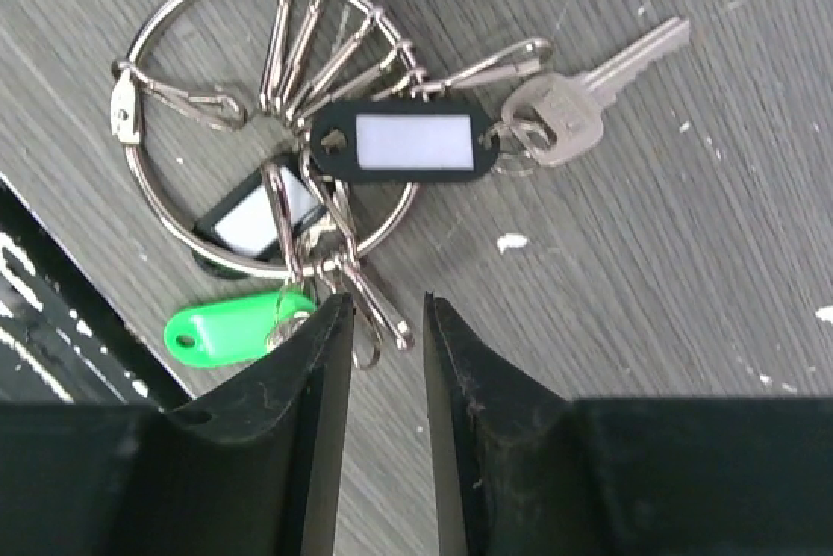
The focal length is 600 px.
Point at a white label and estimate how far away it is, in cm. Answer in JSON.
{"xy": [391, 140], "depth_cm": 15.0}
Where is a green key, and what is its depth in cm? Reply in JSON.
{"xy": [226, 332], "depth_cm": 18.2}
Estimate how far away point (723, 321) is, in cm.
18.7
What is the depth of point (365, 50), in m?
0.157
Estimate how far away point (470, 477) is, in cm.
6.4
